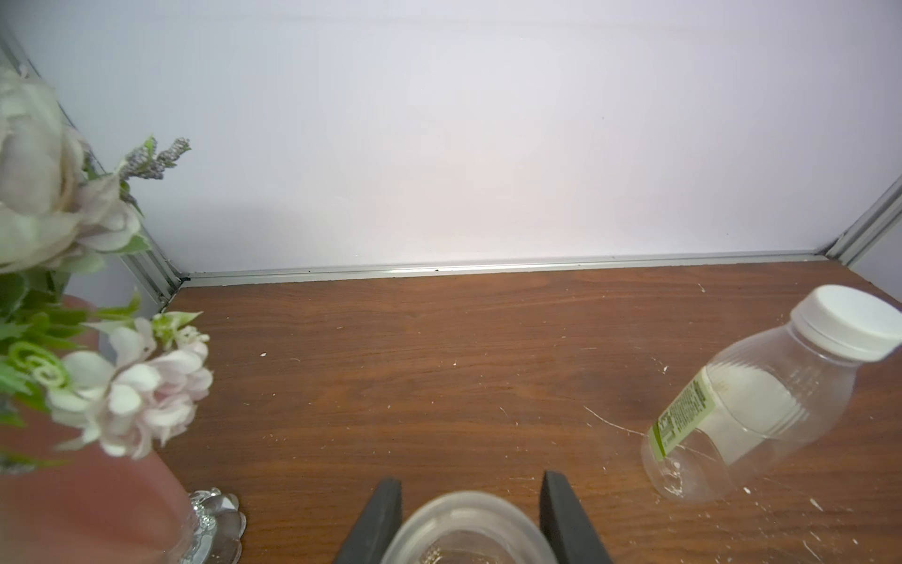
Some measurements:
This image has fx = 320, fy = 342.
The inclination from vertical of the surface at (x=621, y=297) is 90 degrees.
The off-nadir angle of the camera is 51 degrees.
